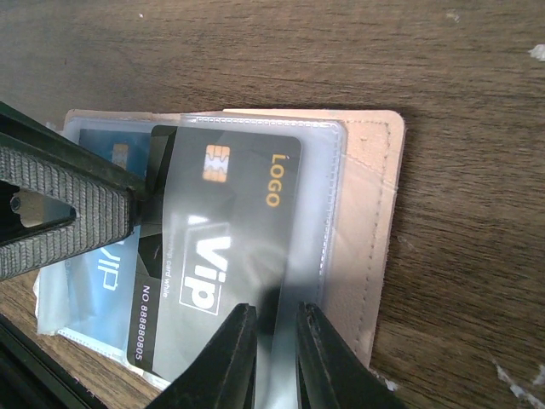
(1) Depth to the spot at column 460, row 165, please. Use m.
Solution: 0.085 metres
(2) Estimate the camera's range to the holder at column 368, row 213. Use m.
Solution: 0.089 metres
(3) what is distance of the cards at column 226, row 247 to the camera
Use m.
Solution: 0.103 metres
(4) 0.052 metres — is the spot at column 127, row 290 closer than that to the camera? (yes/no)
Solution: No
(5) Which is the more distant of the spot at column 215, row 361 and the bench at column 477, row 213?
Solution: The bench at column 477, row 213
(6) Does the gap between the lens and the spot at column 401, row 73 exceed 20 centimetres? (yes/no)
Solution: No
